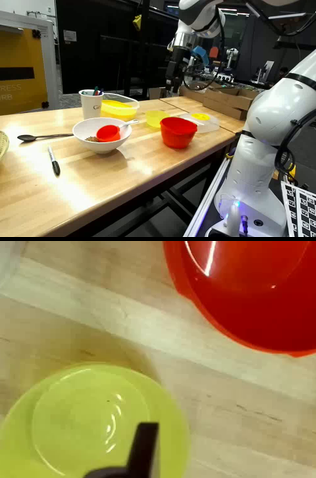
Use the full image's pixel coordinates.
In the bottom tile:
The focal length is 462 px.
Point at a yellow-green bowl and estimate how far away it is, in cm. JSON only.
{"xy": [82, 413], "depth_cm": 32.2}
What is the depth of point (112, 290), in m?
0.300
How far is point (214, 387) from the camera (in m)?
0.345
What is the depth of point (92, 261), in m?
0.290
